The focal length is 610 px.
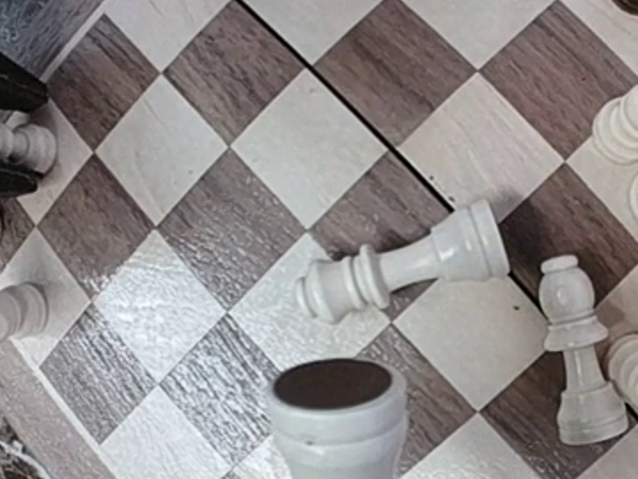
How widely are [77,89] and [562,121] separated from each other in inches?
5.31

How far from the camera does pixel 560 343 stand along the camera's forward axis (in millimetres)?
124

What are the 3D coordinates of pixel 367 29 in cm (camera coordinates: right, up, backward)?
(1.2, 5.4, -14.9)

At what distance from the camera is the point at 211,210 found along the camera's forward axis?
157mm

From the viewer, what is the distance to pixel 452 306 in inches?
5.60

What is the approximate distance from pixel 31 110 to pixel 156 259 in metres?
0.063

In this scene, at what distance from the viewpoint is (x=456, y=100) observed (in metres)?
0.143

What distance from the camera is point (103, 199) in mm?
165

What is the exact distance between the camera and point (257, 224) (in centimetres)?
15.4

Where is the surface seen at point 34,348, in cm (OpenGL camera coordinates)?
(-8.7, -3.2, -17.0)

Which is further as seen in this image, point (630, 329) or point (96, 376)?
point (96, 376)

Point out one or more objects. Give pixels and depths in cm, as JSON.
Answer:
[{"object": "board", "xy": [247, 229], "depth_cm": 15.5}]

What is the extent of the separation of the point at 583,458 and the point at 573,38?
0.105 m

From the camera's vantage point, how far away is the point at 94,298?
165 mm

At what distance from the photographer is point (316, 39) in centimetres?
15.2

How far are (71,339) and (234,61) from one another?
0.091m

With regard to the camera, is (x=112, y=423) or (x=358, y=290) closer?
(x=358, y=290)
